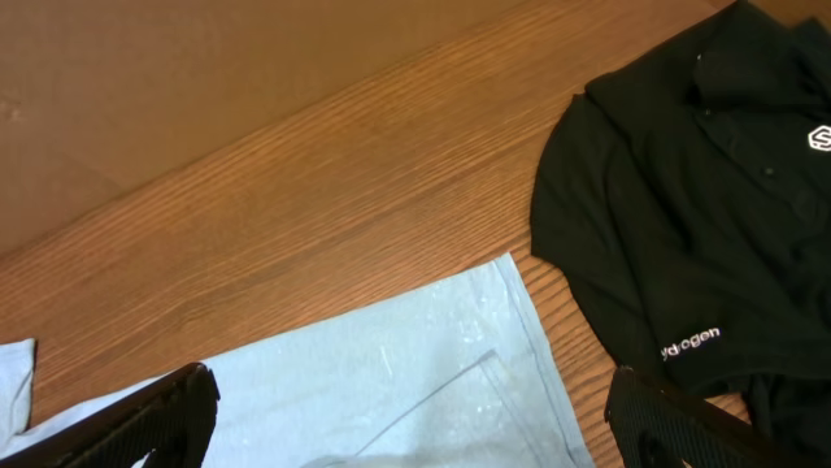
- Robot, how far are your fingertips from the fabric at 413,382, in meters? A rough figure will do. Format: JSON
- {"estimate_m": 0.26}
